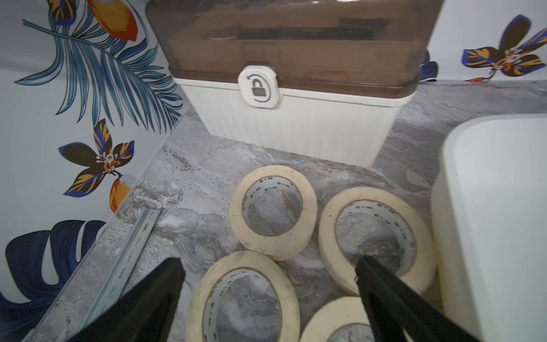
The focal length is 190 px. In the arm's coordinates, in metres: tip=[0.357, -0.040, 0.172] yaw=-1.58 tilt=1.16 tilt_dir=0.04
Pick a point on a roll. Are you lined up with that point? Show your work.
Roll: pixel (282, 246)
Where the gripper would land if lowered straight down: (286, 298)
Gap right in the image ≈ -0.001 m
Gap up in the image ≈ 0.047 m
Image right, in the arm's axes = (cos(yaw), sin(yaw)) = (cos(-1.58), sin(-1.58)) = (-0.009, -1.000)
Image up, in the arm's axes = (-sin(yaw), cos(yaw)) = (1.000, -0.009)
Move = gap right × image right + gap up × image up = -0.001 × (-0.009, -1.000) + 0.047 × (1.000, -0.009) = (0.047, 0.001) m
New position = tip + move = (0.357, -0.040) + (0.047, 0.001) = (0.404, -0.039) m
Length of the move = √(0.047² + 0.001²) = 0.047 m
Lined up (within 0.02 m)? 0.047 ≥ 0.02, so no
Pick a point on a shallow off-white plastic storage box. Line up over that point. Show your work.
Shallow off-white plastic storage box: pixel (297, 76)
Where the gripper would land if lowered straight down: (286, 298)
Gap right in the image ≈ 0.032 m
Gap up in the image ≈ 0.188 m
Image right, in the arm's axes = (cos(yaw), sin(yaw)) = (cos(-1.58), sin(-1.58)) = (-0.009, -1.000)
Image up, in the arm's axes = (-sin(yaw), cos(yaw)) = (1.000, -0.009)
Move = gap right × image right + gap up × image up = 0.032 × (-0.009, -1.000) + 0.188 × (1.000, -0.009) = (0.188, -0.034) m
New position = tip + move = (0.357, -0.040) + (0.188, -0.034) = (0.545, -0.074) m
Length of the move = √(0.188² + (-0.034)²) = 0.191 m
Lined up before moving (within 0.02 m)? 0.191 ≥ 0.02, so no
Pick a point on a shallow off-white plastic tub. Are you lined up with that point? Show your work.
Shallow off-white plastic tub: pixel (489, 196)
Where the gripper would land if lowered straight down: (286, 298)
Gap right in the image ≈ 0.261 m
Gap up in the image ≈ 0.097 m
Image right, in the arm's axes = (cos(yaw), sin(yaw)) = (cos(-1.58), sin(-1.58)) = (-0.009, -1.000)
Image up, in the arm's axes = (-sin(yaw), cos(yaw)) = (1.000, -0.009)
Move = gap right × image right + gap up × image up = 0.261 × (-0.009, -1.000) + 0.097 × (1.000, -0.009) = (0.095, -0.262) m
New position = tip + move = (0.357, -0.040) + (0.095, -0.262) = (0.452, -0.302) m
Length of the move = √(0.095² + (-0.262)²) = 0.279 m
Lined up (within 0.02 m)? 0.279 ≥ 0.02, so no
